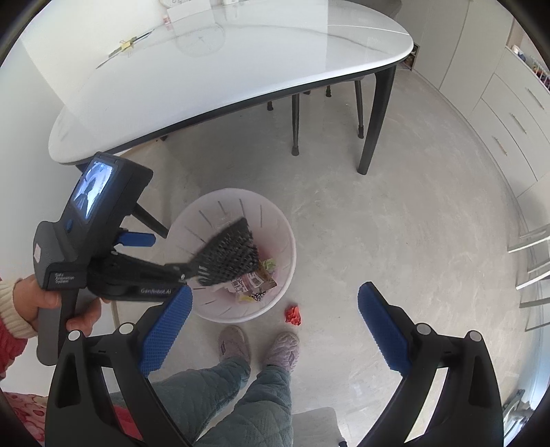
> Find the depth of point (x=230, y=350). I need it in m. Digits only.
0.689
> Is the red scrap less than 0.38 meters from the camera?
no
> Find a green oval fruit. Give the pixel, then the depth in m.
not in view
